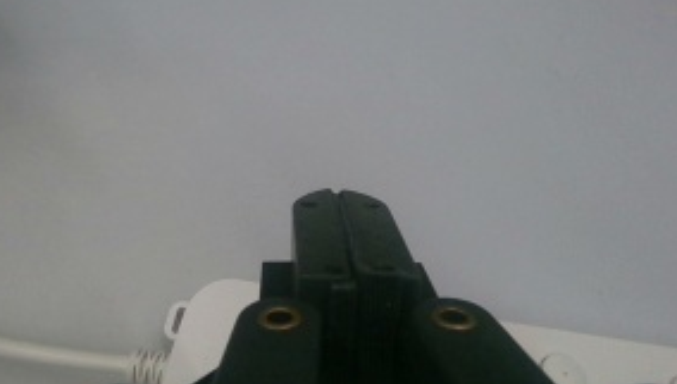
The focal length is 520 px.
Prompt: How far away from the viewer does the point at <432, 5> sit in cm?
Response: 34.9

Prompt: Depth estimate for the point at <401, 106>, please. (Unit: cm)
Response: 29.1

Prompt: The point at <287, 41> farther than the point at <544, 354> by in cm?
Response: 12.9

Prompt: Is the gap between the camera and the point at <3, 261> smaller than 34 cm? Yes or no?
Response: Yes.

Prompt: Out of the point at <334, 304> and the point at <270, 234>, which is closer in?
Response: point at <334, 304>

